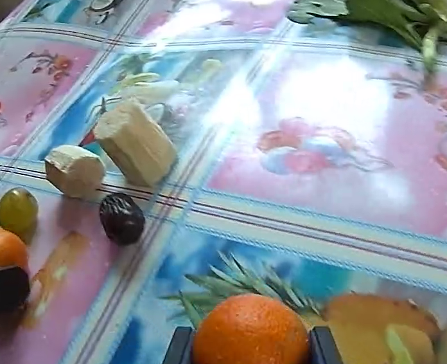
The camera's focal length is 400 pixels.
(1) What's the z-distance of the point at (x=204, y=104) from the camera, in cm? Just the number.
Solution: 22.9
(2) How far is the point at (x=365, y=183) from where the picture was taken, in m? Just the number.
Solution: 0.163
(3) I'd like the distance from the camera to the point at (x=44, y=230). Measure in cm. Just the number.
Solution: 19.7
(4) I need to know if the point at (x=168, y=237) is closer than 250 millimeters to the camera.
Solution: yes
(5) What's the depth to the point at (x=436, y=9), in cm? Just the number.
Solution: 22.5
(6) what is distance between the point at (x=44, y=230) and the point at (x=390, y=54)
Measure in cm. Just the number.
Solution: 22.7
